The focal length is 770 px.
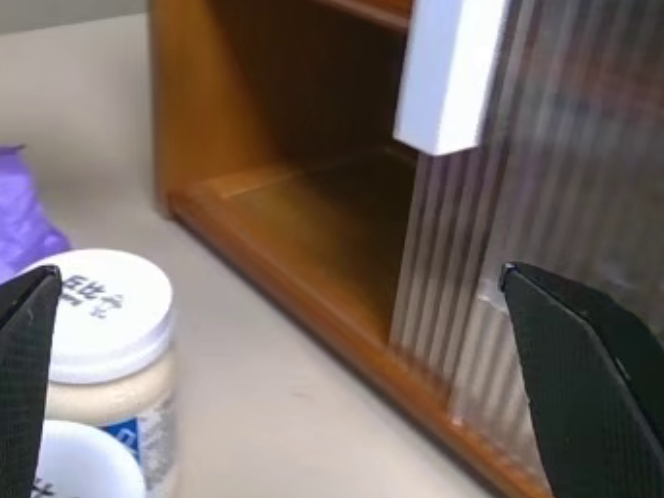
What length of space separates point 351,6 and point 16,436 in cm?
23.5

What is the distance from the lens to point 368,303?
1.164 ft

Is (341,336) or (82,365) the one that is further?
(341,336)

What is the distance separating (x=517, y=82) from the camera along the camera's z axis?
238 millimetres

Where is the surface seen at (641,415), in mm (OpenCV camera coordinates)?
(30, 16, 79)

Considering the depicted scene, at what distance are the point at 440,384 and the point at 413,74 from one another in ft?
0.422

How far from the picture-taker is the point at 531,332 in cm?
10.6

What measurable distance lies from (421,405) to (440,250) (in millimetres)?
68

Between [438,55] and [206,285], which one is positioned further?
[206,285]

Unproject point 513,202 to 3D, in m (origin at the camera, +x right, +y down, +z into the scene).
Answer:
(0.057, -0.015, 0.255)

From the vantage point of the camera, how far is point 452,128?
240 millimetres

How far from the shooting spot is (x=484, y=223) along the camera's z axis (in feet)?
0.876

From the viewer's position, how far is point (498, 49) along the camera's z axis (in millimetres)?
239

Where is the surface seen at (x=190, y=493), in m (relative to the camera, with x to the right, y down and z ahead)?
(-0.054, 0.093, 0.286)

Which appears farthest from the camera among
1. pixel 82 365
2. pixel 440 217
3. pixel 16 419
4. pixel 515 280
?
pixel 440 217

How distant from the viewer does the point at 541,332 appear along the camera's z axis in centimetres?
10.2

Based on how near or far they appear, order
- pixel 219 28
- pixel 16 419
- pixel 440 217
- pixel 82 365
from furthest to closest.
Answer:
pixel 219 28 → pixel 440 217 → pixel 82 365 → pixel 16 419

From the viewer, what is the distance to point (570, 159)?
0.770 feet

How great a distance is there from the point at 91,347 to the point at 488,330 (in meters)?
0.141

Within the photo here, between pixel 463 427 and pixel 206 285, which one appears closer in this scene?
pixel 463 427

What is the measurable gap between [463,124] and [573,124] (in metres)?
0.031

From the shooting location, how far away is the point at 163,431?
25.1 centimetres
